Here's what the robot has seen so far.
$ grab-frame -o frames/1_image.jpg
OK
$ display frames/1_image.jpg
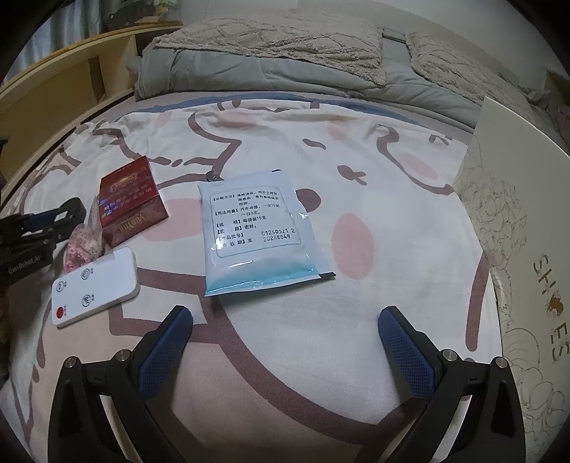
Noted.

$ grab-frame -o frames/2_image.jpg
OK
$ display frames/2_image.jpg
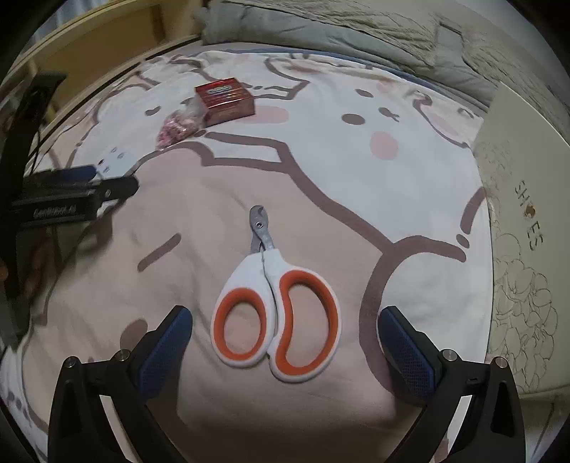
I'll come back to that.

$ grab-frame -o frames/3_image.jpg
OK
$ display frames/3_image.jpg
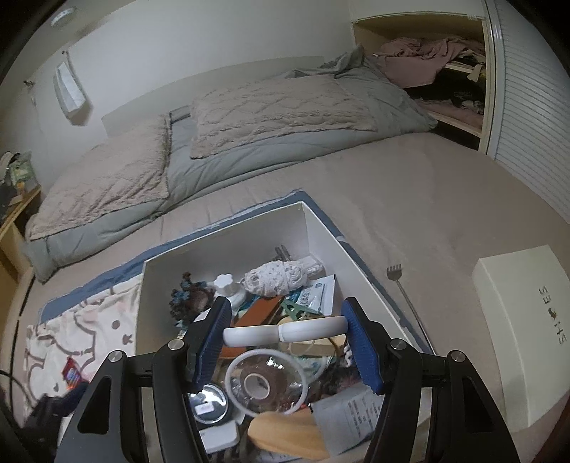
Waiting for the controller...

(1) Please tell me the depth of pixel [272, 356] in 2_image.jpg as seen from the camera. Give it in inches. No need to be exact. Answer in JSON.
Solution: {"value_in": 3}
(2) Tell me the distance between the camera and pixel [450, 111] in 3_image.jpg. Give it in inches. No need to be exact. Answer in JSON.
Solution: {"value_in": 25}
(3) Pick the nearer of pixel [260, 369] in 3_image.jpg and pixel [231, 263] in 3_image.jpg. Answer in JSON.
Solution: {"value": "pixel [260, 369] in 3_image.jpg"}
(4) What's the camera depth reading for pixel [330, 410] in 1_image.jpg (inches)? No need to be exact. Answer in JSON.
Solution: {"value_in": 3}
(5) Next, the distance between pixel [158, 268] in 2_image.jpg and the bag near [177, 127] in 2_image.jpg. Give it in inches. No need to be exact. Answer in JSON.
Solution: {"value_in": 6}
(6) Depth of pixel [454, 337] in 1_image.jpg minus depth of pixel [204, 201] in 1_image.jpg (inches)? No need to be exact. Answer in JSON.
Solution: {"value_in": -2}
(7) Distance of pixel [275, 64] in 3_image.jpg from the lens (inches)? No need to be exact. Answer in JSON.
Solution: {"value_in": 31}
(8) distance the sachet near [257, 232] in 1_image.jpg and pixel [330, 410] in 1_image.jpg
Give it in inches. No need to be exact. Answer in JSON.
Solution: {"value_in": 4}
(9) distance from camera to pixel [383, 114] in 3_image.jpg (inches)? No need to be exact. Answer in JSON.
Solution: {"value_in": 28}
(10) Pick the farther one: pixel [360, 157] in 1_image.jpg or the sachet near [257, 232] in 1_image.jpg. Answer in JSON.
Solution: {"value": "pixel [360, 157] in 1_image.jpg"}
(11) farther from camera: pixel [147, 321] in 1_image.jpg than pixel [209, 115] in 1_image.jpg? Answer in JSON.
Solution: {"value": false}
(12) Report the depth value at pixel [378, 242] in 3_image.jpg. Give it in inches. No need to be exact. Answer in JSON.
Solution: {"value_in": 15}
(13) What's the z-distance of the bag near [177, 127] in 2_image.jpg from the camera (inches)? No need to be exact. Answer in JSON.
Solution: {"value_in": 7}
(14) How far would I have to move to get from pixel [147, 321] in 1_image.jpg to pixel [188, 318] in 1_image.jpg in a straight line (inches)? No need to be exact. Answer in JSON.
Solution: {"value_in": 1}
